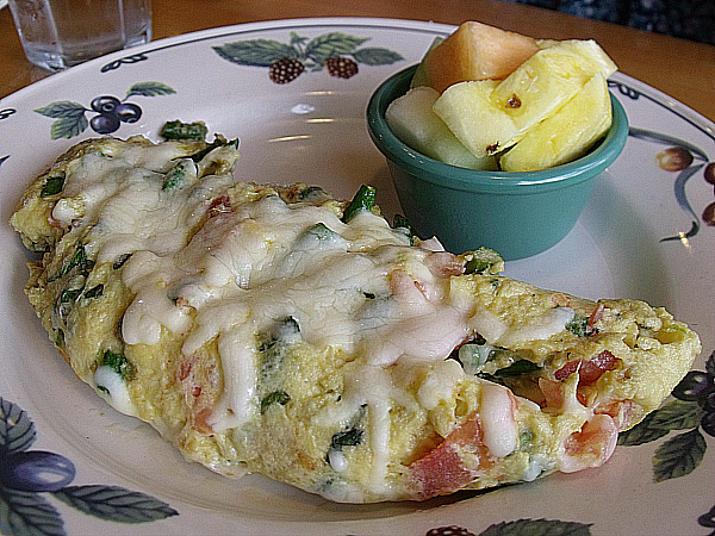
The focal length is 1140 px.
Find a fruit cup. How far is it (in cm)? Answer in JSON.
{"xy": [489, 194], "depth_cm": 37.1}
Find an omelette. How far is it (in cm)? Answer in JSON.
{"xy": [325, 331], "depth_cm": 30.4}
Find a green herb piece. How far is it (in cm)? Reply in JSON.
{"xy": [211, 147], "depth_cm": 37.3}
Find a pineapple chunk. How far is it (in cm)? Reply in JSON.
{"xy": [521, 97], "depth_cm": 36.1}
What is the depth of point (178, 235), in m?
0.331
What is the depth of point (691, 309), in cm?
36.4
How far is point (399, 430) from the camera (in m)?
0.294
